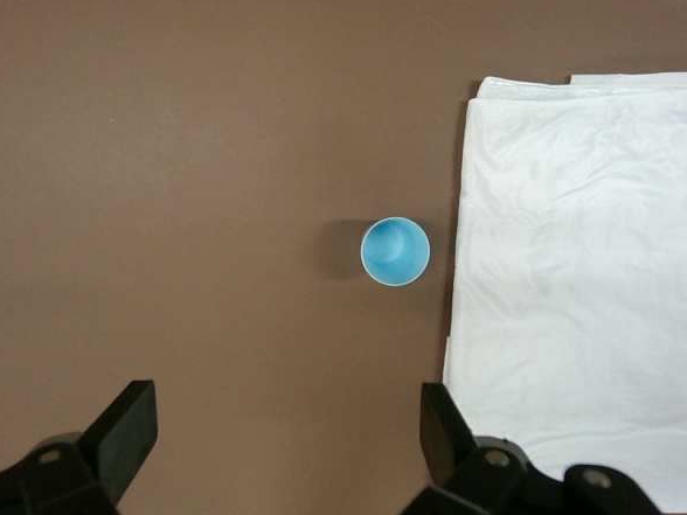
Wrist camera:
### Gripper needs to face the blue cup seen at 395,250. What's the shift across and up/down (mm)? Tell me briefly.
Needs 107mm right and 15mm up to point at the blue cup seen at 395,250.

### What's the camera's distance to the blue cup seen at 395,250 (mm)? Tell me briefly.
561mm.

